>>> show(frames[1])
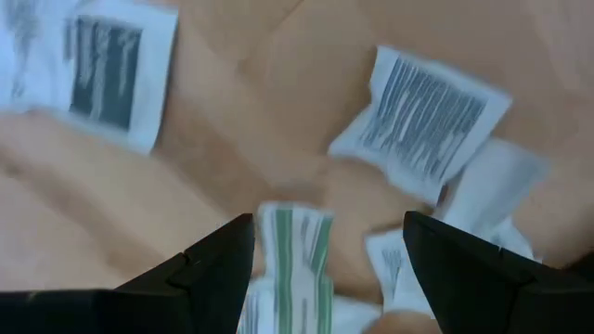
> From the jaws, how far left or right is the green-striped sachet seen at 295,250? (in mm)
left 12
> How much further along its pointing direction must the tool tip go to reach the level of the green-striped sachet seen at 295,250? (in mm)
18
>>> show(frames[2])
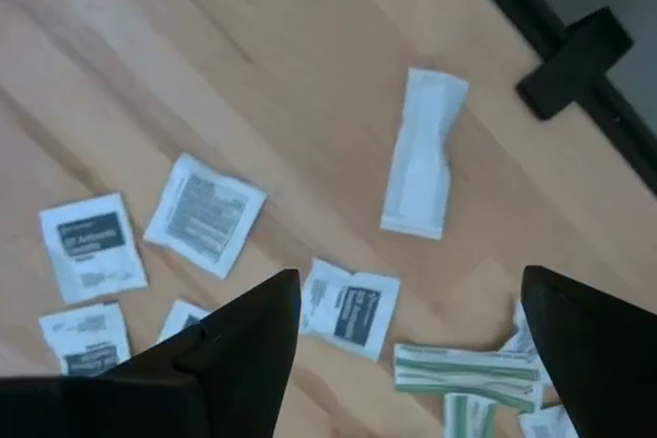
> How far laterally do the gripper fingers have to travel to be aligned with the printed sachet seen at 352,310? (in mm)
left 21
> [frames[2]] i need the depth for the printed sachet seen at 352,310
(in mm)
244
